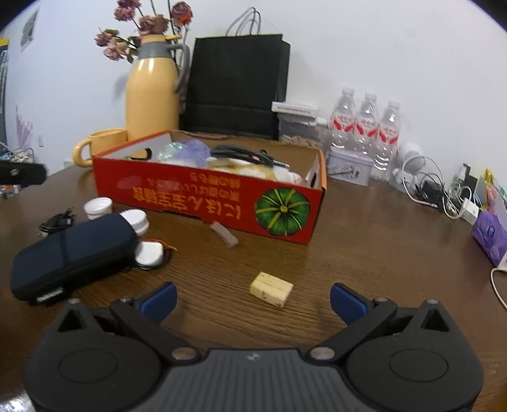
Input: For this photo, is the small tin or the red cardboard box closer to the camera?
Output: the red cardboard box
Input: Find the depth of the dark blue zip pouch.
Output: 0.154 m
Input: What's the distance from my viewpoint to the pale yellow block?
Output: 0.187 m
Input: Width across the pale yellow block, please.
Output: 0.032 m
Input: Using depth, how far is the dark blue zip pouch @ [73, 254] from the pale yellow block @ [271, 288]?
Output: 0.171 m
